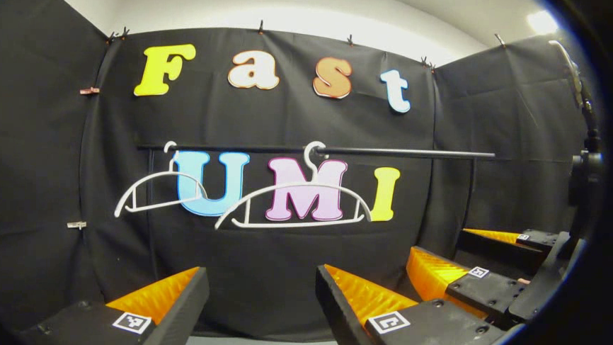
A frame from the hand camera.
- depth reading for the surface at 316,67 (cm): 103
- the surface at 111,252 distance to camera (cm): 74
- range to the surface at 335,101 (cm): 107
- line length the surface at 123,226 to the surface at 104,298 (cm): 58
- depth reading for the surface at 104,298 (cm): 67
